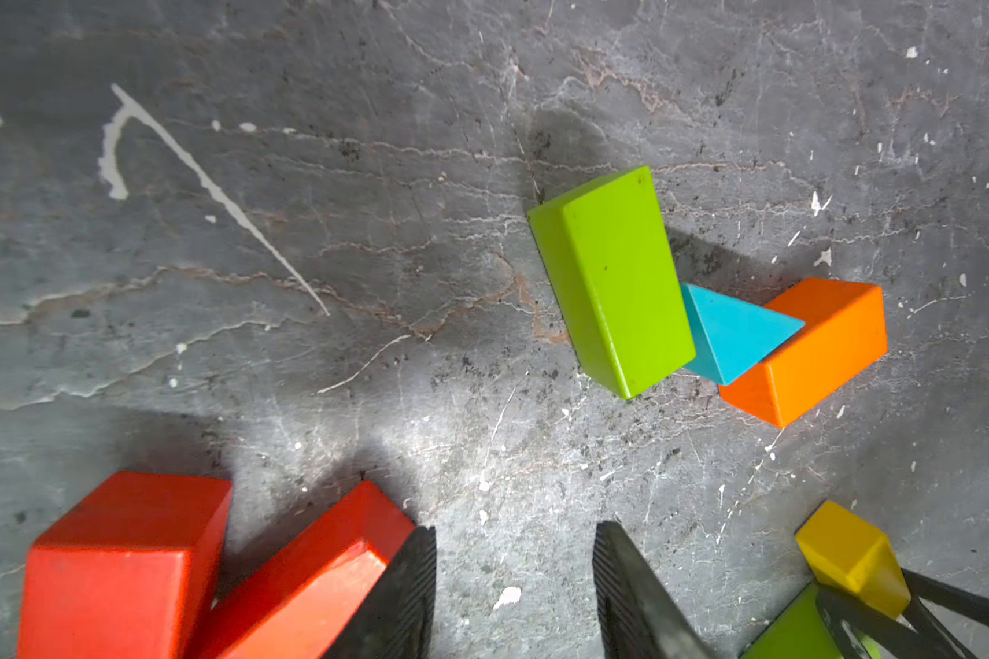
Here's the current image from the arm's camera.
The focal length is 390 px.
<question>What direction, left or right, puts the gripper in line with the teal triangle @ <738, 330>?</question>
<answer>right</answer>
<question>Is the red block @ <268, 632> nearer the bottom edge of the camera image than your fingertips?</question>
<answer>yep</answer>
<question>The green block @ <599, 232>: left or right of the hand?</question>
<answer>right</answer>
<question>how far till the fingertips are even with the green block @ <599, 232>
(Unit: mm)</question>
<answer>approximately 46 mm</answer>
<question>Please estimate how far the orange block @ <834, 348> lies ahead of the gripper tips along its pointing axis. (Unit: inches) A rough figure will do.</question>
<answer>approximately 3 in</answer>
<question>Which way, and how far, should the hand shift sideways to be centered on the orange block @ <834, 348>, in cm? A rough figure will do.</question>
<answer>right by 12 cm</answer>
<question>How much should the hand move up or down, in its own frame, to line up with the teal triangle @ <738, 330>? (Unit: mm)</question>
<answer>up by 30 mm</answer>
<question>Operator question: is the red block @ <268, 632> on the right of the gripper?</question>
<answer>nope</answer>
